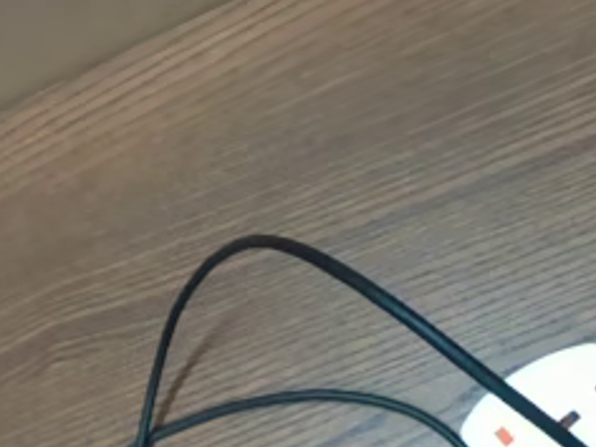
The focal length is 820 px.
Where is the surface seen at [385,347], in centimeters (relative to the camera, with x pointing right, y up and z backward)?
(3.9, -5.5, -36.1)

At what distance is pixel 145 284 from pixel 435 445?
167 millimetres

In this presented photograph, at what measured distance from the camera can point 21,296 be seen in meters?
0.436

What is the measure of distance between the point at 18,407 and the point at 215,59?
21.2 cm

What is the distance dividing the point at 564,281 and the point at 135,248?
213 millimetres

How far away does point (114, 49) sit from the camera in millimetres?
486

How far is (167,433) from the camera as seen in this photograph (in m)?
0.377

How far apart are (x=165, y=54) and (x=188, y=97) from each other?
36mm

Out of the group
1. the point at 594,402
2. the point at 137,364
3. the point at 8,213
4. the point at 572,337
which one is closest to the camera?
the point at 594,402

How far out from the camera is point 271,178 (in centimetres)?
41.6

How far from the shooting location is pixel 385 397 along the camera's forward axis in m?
0.350

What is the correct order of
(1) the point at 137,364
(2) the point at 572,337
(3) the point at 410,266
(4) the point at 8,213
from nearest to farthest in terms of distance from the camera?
1. (2) the point at 572,337
2. (3) the point at 410,266
3. (1) the point at 137,364
4. (4) the point at 8,213

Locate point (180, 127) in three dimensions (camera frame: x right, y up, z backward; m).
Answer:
(-0.063, 0.051, -0.448)

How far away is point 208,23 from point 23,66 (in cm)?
11.0

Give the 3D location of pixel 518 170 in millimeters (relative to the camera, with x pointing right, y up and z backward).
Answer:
(102, 24, -375)

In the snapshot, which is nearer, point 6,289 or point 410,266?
point 410,266

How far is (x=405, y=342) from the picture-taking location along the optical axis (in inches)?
14.14

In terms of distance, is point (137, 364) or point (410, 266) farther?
point (137, 364)

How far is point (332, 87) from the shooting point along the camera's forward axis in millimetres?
427

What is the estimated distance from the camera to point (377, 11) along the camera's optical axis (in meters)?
0.438

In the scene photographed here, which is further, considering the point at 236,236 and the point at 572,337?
the point at 236,236

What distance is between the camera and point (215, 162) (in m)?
0.431

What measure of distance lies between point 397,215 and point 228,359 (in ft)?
0.341
